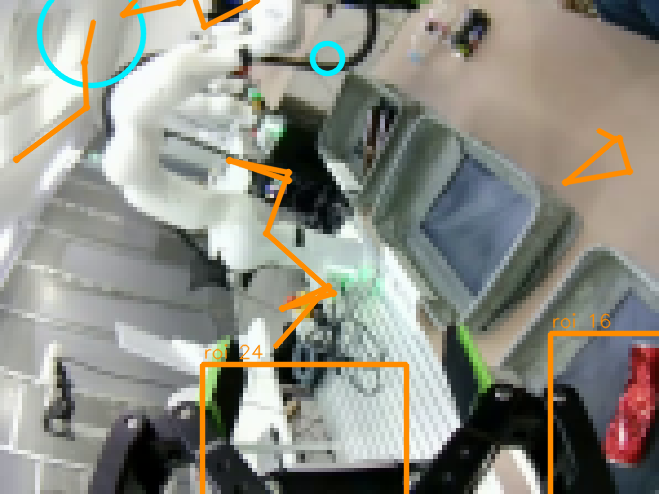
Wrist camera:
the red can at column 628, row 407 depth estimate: 27.0 centimetres
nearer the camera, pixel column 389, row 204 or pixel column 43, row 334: pixel column 389, row 204
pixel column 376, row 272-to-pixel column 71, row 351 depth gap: 176.9 centimetres
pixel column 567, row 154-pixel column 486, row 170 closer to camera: pixel column 567, row 154
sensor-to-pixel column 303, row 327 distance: 123.1 centimetres
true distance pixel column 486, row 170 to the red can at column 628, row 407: 42.0 centimetres
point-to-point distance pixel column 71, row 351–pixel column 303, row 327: 276.7 centimetres
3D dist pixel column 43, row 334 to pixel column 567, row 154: 373.7 centimetres
